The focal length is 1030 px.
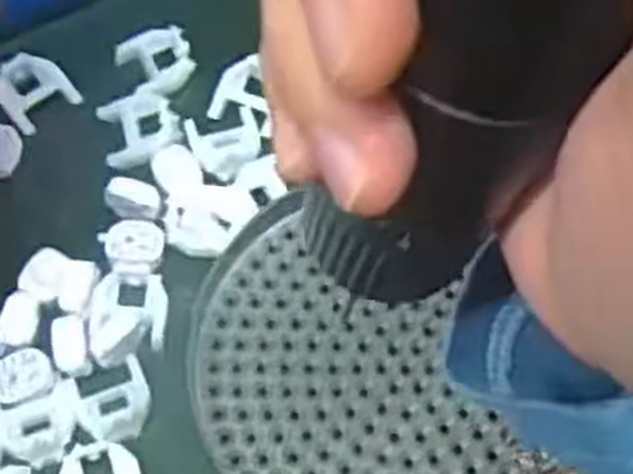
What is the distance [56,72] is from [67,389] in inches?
4.29

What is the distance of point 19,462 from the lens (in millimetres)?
268

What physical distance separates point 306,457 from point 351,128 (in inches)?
5.77

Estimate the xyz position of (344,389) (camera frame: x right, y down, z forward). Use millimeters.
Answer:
(8, 41, 276)

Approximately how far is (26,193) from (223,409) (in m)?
0.10

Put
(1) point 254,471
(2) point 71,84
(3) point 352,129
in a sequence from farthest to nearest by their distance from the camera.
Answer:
(2) point 71,84
(1) point 254,471
(3) point 352,129

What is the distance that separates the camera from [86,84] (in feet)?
1.09

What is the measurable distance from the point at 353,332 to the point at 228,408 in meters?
0.04

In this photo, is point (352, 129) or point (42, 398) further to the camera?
point (42, 398)

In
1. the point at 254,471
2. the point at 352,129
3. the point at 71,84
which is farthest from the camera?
the point at 71,84

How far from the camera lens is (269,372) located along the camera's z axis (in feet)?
0.91

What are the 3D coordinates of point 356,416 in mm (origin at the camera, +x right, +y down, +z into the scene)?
(11, 48, 272)

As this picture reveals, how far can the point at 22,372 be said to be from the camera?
280mm

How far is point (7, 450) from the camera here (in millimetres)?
271

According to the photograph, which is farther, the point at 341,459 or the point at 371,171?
the point at 341,459

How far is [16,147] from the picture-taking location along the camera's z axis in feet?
1.05

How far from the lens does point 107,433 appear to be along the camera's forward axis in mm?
271

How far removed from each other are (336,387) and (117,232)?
0.08 metres

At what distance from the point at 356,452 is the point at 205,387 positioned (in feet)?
0.14

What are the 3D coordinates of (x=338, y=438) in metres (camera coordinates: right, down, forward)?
(0.006, 0.053, 0.269)

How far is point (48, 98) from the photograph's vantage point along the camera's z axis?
0.33 meters

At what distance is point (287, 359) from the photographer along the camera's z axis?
0.28 meters
